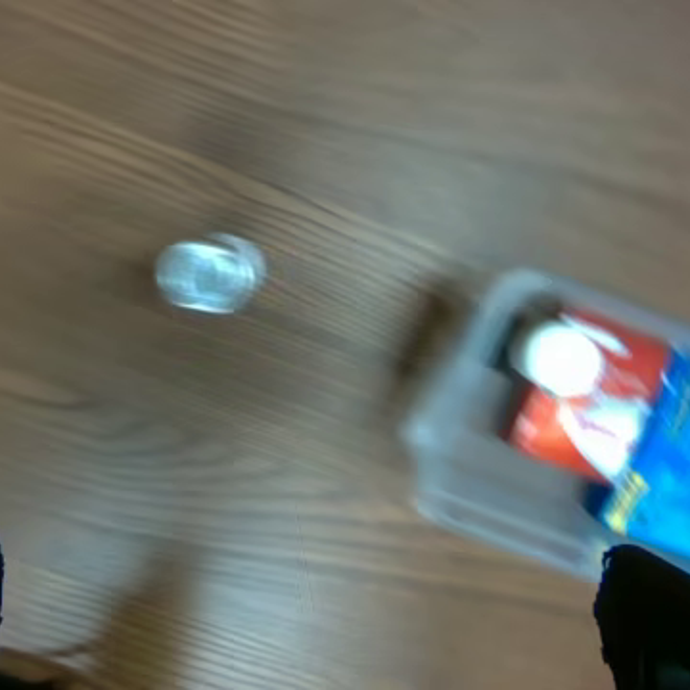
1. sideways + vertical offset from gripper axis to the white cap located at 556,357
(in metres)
right by 0.115 metres; down by 0.053 metres
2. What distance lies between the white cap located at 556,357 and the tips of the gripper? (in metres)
0.216 metres
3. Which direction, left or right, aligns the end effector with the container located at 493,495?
right
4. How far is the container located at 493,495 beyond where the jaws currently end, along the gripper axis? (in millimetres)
254 millimetres
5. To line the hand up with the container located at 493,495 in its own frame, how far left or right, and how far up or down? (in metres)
right by 0.129 metres; down by 0.195 metres
